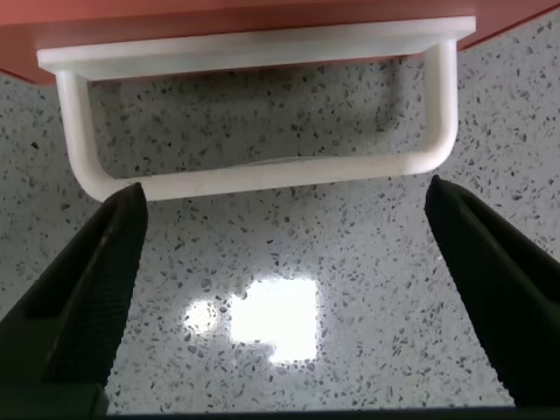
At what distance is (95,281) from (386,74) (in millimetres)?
166

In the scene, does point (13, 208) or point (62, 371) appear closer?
point (62, 371)

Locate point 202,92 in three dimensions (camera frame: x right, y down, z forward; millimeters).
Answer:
(-37, -56, 178)

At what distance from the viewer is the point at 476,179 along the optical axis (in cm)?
20.3

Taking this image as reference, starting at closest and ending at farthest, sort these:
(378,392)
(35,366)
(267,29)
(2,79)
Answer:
(35,366), (267,29), (2,79), (378,392)

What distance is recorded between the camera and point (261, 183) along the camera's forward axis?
14.2cm

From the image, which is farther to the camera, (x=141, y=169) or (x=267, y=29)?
(x=141, y=169)

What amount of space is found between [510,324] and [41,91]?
0.647 feet

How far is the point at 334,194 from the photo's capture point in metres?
0.19

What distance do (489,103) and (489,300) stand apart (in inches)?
5.68

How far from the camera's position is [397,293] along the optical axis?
205 mm

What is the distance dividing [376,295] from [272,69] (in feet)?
0.42

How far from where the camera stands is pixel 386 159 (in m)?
0.15

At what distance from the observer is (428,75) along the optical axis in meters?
0.15

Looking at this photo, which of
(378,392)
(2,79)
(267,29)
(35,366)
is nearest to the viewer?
(35,366)

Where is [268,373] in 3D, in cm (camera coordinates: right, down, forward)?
(-0.6, 8.7, 20.0)

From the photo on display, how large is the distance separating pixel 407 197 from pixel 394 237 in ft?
0.07

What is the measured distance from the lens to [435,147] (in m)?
0.15

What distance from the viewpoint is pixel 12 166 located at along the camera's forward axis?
16.9cm

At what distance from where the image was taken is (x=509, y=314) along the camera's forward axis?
0.08 metres

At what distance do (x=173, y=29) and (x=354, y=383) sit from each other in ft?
0.63

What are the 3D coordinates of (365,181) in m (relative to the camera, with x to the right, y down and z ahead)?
(0.043, -0.015, 0.194)

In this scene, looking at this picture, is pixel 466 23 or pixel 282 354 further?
pixel 282 354
